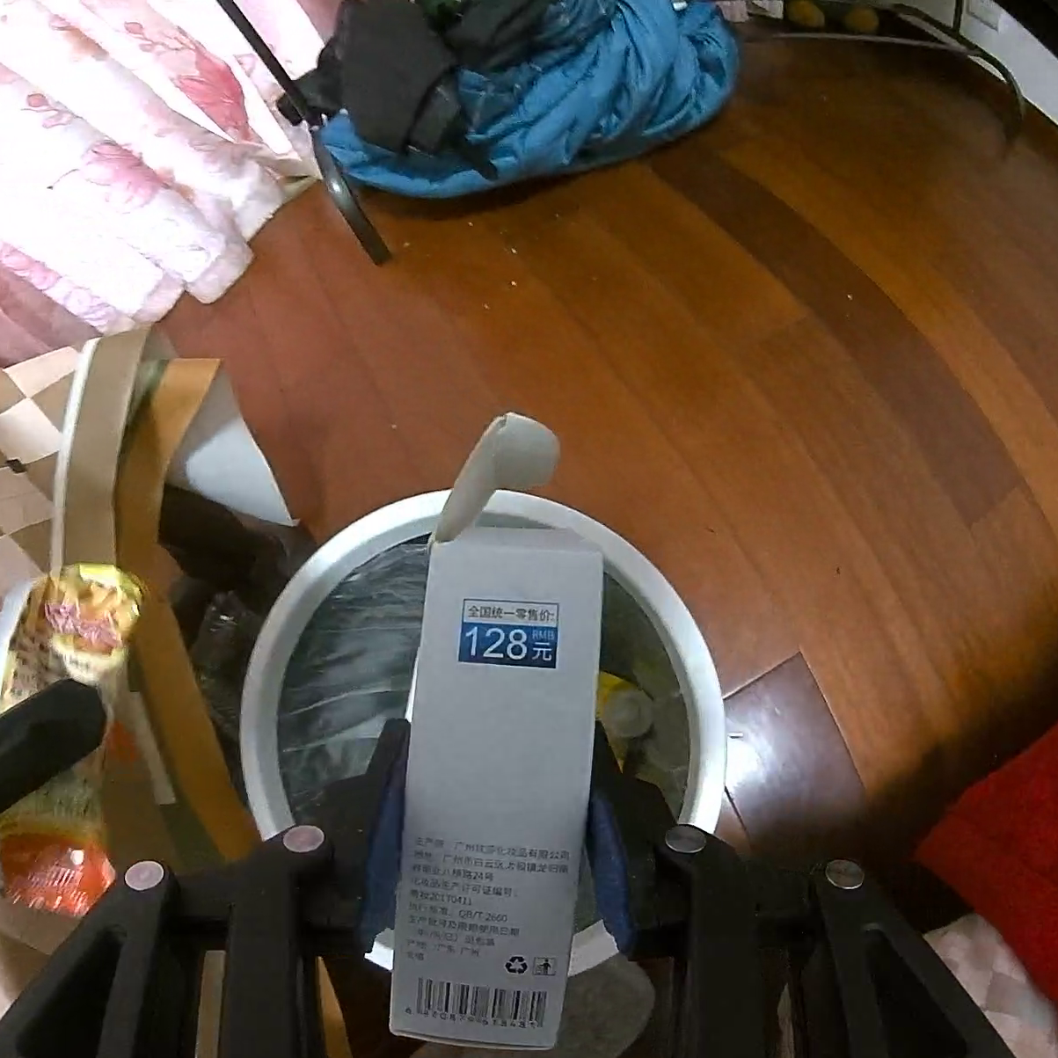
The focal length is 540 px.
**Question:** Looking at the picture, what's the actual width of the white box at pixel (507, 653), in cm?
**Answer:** Roughly 3.5 centimeters

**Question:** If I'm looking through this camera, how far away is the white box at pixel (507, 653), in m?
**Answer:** Roughly 0.108 meters

